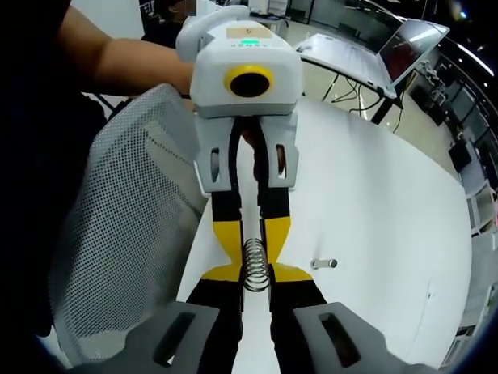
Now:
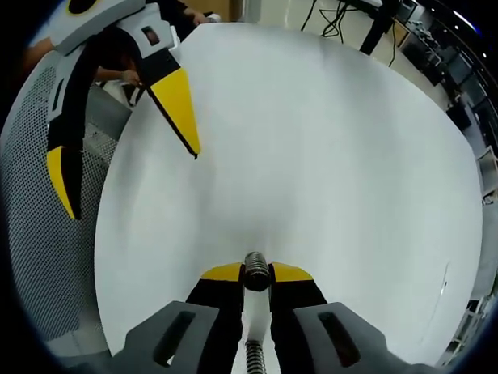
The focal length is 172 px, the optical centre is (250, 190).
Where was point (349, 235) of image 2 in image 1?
[358, 254]
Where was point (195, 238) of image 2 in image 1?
[282, 252]
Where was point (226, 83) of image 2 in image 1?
hidden
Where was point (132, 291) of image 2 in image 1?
hidden
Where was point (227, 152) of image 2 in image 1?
[299, 206]
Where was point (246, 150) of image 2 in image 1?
[309, 206]
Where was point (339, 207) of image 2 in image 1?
[353, 239]
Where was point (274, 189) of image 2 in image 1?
[323, 228]
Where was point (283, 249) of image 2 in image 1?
[326, 259]
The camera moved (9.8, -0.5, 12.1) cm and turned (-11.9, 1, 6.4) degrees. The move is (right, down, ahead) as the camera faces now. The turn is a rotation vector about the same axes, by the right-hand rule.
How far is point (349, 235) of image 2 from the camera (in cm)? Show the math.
Match in image 1: (358, 254)
Lens distortion: too large to triangulate
Depth by eye ≈ 14.1 cm
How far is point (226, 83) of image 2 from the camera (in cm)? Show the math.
Match in image 1: hidden, so can't triangulate
Depth by eye ≈ 18.0 cm
